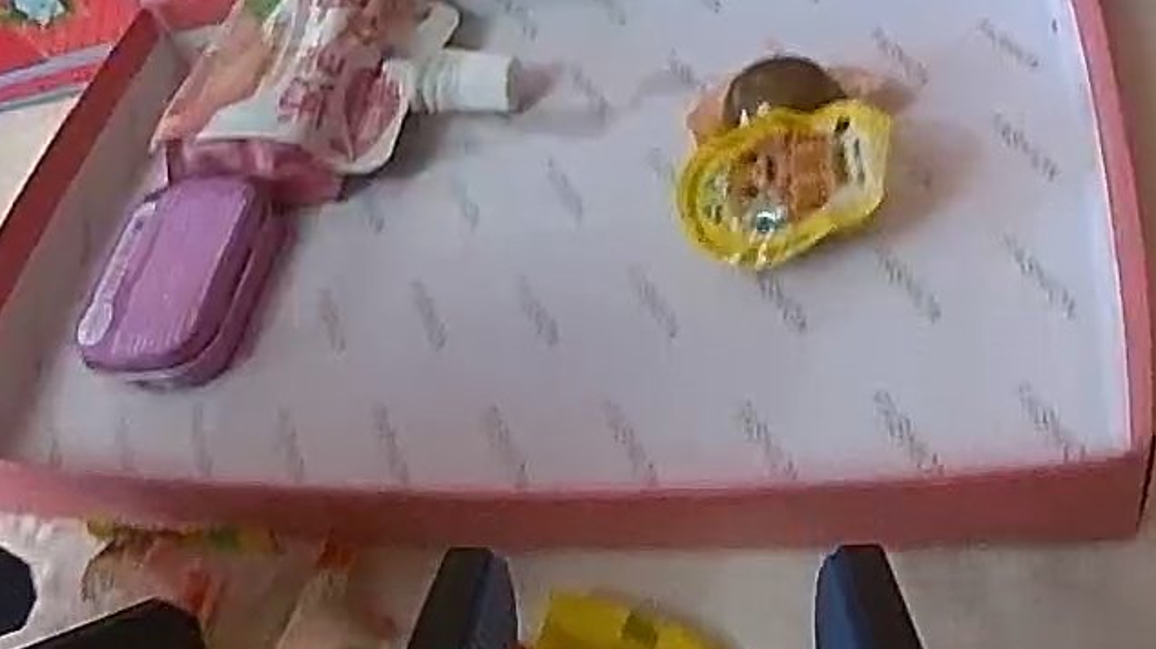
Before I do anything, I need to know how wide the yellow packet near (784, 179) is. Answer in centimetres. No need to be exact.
5cm
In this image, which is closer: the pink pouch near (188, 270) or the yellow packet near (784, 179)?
The yellow packet
